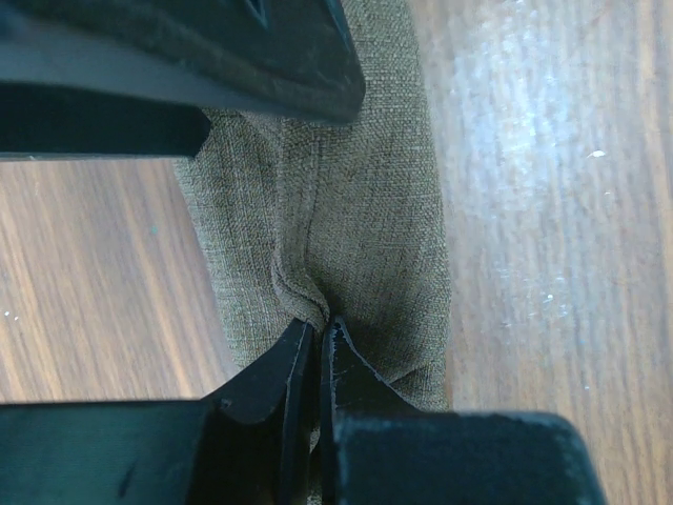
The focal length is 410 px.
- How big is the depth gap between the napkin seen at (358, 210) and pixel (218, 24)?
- Approx. 7.5 centimetres.
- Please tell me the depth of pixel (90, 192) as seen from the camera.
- Approx. 17.0 centimetres.
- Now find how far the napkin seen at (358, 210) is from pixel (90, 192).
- Approx. 12.0 centimetres.
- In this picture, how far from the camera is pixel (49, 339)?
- Approx. 18.8 centimetres.
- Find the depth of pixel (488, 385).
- Approx. 15.0 centimetres.
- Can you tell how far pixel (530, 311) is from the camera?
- Approx. 14.3 centimetres.
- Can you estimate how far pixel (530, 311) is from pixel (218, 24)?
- Approx. 13.2 centimetres.
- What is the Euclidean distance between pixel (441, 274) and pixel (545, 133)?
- Approx. 5.8 centimetres.
